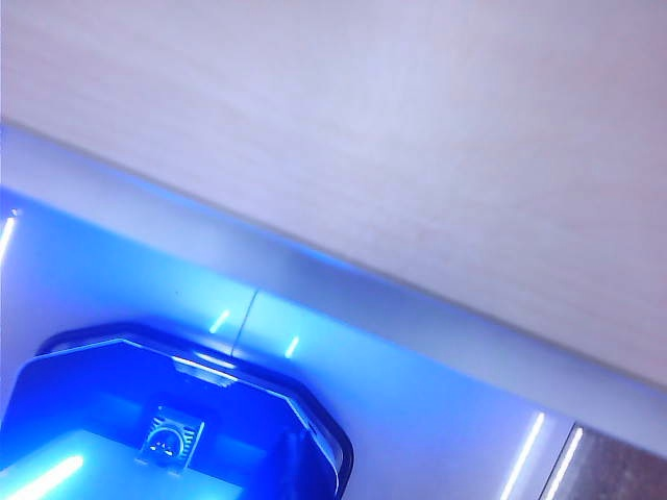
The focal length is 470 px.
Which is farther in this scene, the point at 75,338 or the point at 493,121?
the point at 75,338

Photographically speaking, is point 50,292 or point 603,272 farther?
point 50,292

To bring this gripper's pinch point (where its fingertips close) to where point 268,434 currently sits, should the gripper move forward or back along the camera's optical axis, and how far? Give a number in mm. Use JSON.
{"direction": "forward", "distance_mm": 24}

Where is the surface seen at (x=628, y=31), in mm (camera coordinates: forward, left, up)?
(70, -43, 32)

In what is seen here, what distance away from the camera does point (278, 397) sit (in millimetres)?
121

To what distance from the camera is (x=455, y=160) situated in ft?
0.235

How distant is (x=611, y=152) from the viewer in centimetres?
7.1

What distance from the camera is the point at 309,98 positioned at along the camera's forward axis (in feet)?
0.236

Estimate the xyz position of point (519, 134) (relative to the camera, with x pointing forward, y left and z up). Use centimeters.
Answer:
(7.1, -2.7, 1.7)

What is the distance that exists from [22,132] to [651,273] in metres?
0.099

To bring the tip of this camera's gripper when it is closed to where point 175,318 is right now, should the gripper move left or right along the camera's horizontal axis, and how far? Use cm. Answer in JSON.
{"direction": "left", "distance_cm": 3.3}

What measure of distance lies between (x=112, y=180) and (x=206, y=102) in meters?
0.019

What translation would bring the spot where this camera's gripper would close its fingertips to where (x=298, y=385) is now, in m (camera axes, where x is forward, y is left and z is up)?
(0.027, 0.002, 0.002)

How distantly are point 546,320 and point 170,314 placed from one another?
90 millimetres

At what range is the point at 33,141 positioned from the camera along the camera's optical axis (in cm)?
7.4

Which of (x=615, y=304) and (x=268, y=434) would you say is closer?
(x=615, y=304)

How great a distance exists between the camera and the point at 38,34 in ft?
0.238

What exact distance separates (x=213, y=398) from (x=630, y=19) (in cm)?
11.5

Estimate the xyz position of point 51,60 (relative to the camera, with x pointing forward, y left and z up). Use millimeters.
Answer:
(73, 44, 29)

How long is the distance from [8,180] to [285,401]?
3.04 inches

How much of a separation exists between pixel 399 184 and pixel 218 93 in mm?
31

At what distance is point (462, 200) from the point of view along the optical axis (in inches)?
2.84

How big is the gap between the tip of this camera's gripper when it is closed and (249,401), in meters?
0.029

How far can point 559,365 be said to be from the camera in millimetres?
74

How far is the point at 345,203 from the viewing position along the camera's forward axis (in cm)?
7.3
